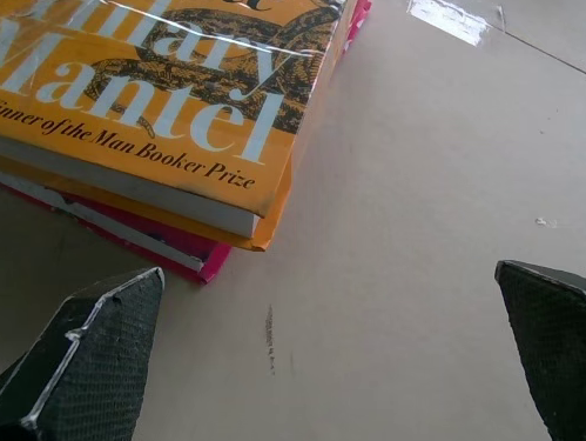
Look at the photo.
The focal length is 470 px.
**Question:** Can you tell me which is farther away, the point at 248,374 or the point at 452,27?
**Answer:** Between the point at 248,374 and the point at 452,27, the greater distance from the camera belongs to the point at 452,27.

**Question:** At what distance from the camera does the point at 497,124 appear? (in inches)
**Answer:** Seen from the camera, the point at 497,124 lies at a depth of 10.2 inches.

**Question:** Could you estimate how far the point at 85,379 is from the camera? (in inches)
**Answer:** The depth at the point at 85,379 is 2.6 inches.

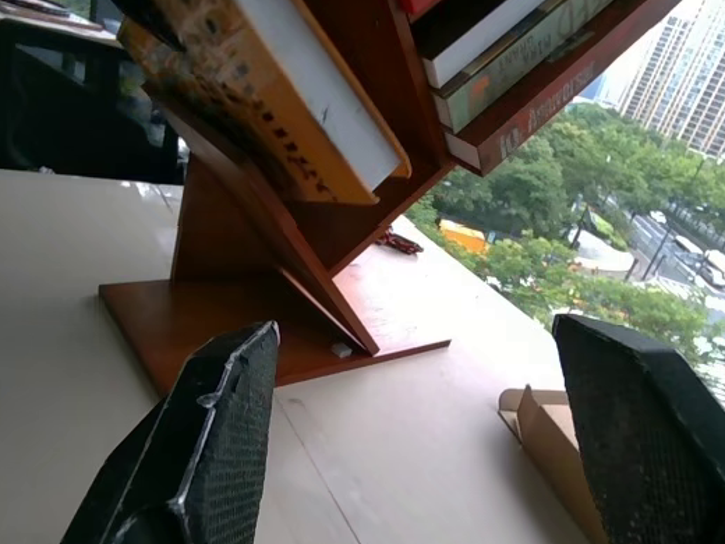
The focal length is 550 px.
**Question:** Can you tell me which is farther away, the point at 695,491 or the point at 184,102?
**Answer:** Between the point at 695,491 and the point at 184,102, the greater distance from the camera belongs to the point at 184,102.

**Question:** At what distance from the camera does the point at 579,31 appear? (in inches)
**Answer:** Seen from the camera, the point at 579,31 lies at a depth of 14.0 inches.

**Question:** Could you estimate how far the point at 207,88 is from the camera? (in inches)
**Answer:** The depth at the point at 207,88 is 12.8 inches.

